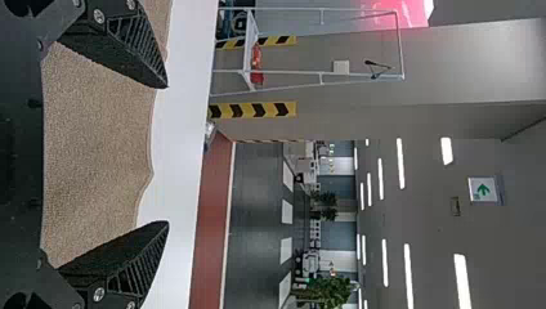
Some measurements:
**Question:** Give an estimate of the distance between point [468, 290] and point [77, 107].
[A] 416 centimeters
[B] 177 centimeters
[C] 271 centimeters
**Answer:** [A]

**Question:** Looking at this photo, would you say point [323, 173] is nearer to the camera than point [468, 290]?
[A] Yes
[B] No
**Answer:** [B]

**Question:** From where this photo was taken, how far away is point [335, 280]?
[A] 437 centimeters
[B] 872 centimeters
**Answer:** [B]

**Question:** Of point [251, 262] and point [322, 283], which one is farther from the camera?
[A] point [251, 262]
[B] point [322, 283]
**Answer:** [B]

